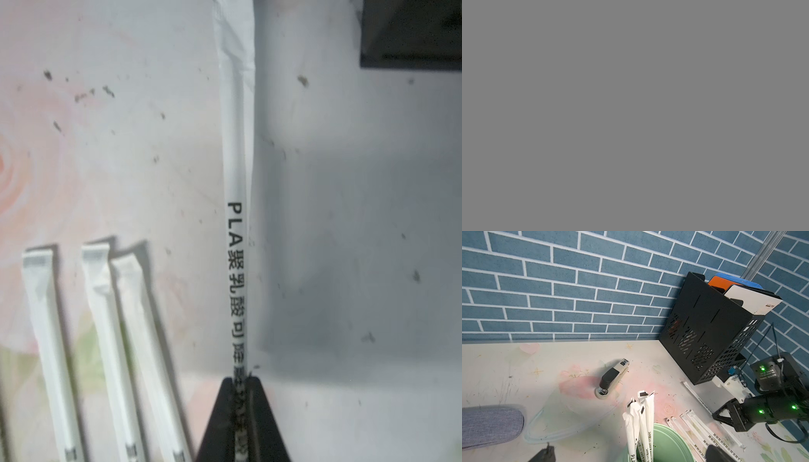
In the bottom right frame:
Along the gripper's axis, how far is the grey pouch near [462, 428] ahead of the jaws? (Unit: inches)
5.3 in
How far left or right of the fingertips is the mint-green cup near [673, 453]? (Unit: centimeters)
6.9 cm to the right
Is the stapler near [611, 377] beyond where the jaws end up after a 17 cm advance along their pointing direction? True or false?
True
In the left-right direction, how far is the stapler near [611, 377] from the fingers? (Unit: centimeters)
4.7 cm to the left
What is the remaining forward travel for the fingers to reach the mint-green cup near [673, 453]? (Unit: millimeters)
101 mm
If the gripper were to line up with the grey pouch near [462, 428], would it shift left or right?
Left
